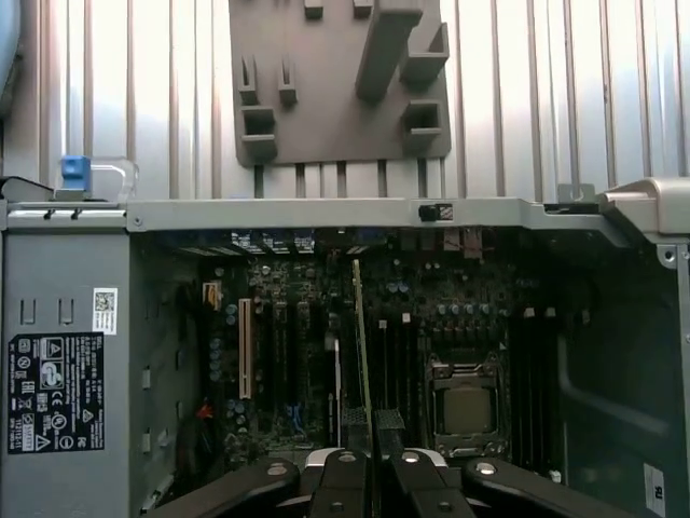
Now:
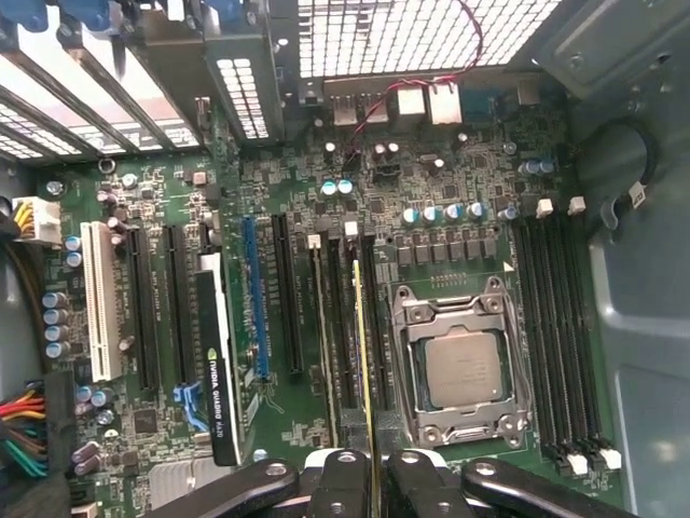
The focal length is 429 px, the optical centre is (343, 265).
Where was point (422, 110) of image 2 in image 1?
[458, 249]
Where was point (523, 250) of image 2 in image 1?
[513, 337]
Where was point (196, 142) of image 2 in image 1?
[313, 252]
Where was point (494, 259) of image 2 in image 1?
[494, 341]
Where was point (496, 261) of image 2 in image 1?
[495, 342]
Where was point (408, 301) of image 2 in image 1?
[435, 364]
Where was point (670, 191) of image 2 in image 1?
[602, 320]
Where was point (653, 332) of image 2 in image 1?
[587, 402]
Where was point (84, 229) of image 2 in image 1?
[241, 303]
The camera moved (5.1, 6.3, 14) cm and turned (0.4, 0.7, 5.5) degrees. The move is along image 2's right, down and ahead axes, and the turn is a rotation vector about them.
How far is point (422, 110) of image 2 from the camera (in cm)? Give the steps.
Same point in image 1: (458, 249)
Lens distortion: small
Corrected for the turn = (458, 249) rotated by (-0.4, -0.7, -5.5) degrees = (450, 241)
Parallax in y = 241 − 110 = 131 px
Pixels from centre = 241 − 265 = -24 px
Depth = (focal length × move down − pixels from centre × move ahead) ÷ parallax = (429 × 6.3 − (-24) × 14) ÷ 131 = (2702.7 − (-336)) ÷ 131 = 3038.7 ÷ 131 = 23.2 cm
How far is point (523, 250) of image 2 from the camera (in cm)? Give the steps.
Same point in image 1: (513, 337)
Lens distortion: small
Corrected for the turn = (513, 337) rotated by (-0.4, -0.7, -5.5) degrees = (513, 323)
Parallax in y = 323 − 250 = 73 px
Pixels from centre = 323 − 265 = 58 px
Depth = (focal length × move down − pixels from centre × move ahead) ÷ parallax = (429 × 6.3 − 58 × 14) ÷ 73 = (2702.7 − 812) ÷ 73 = 1890.7 ÷ 73 = 25.9 cm
